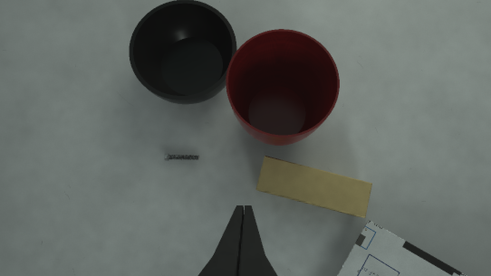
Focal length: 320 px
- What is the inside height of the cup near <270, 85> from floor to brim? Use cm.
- 7.2 cm.
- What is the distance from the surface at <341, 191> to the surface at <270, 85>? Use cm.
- 10.4 cm.
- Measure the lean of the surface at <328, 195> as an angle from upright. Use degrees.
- 90°.
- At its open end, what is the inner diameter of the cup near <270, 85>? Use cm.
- 6.6 cm.
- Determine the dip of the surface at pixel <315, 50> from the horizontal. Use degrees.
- 89°.
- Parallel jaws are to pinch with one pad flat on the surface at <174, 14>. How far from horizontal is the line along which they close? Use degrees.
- 8°.
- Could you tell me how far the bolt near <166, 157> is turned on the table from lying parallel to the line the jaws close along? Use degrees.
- 2°.
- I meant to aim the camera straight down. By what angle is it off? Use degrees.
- 11°.
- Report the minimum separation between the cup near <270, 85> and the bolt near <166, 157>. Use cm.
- 4.6 cm.
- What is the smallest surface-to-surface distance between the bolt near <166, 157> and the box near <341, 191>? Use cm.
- 5.1 cm.
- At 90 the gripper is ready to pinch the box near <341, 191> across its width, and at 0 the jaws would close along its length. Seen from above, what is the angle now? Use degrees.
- 16°.
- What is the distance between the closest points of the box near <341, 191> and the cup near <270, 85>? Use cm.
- 0.9 cm.
